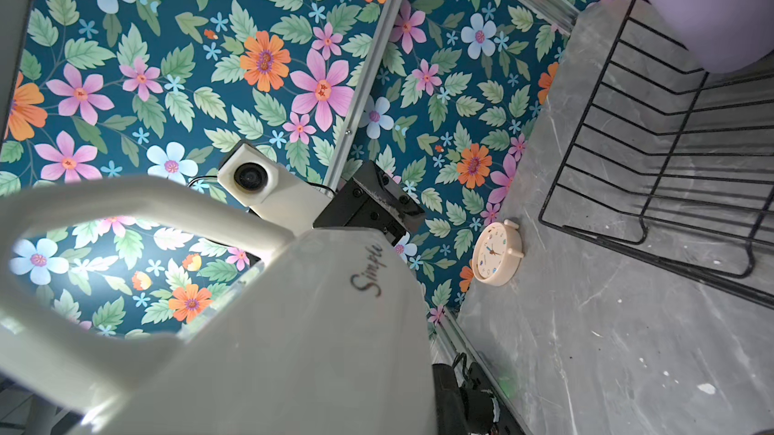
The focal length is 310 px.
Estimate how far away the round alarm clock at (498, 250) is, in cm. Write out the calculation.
True span ≈ 13.2 cm
Opposite edges: (482, 282), (513, 223)
Apparent span = sqrt((513 - 482)^2 + (282 - 223)^2) = 67 px
Distance = focal length * true span / apparent span = 310 * 13.2 / 67 = 61.1 cm
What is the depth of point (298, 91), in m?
0.653
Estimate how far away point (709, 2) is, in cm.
28.9
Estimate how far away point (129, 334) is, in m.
0.668
